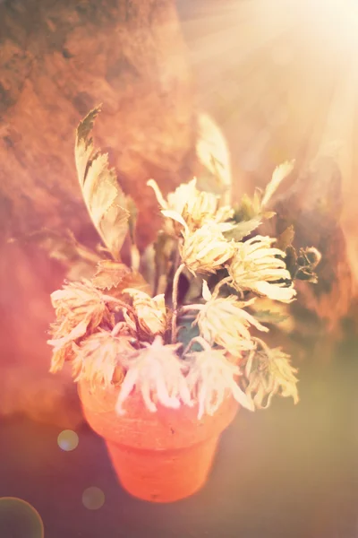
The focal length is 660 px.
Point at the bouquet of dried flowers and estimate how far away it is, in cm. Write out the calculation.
Pixel: (177, 297)
Edge pixels: (75, 146), (295, 402)
Size in pixels = √((295 − 75)² + (402 − 146)²) = 338 px
Physical size ≈ 20.3 cm
Distance = focal length × physical size / size in pixels = 660 × 20.3 / 338 = 39.6 cm
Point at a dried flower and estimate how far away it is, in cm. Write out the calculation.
Pixel: (75, 318)
Edge pixels: (50, 370), (91, 284)
Size in pixels = √((91 − 50)² + (370 − 284)²) = 95 px
Physical size ≈ 5.7 cm
Distance = focal length × physical size / size in pixels = 660 × 5.7 / 95 = 39.6 cm
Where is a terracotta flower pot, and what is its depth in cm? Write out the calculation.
Pixel: (156, 443)
Edge pixels: (84, 414), (211, 463)
Size in pixels = √((211 − 84)² + (463 − 414)²) = 136 px
Physical size ≈ 8.5 cm
Distance = focal length × physical size / size in pixels = 660 × 8.5 / 136 = 41.2 cm
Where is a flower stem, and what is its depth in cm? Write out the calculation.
Pixel: (175, 299)
Edge pixels: (172, 342), (181, 264)
Size in pixels = √((181 − 172)² + (342 − 264)²) = 79 px
Physical size ≈ 4.9 cm
Distance = focal length × physical size / size in pixels = 660 × 4.9 / 79 = 40.9 cm
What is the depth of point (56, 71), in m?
0.421
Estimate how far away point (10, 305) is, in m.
0.445
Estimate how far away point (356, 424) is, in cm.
42.7
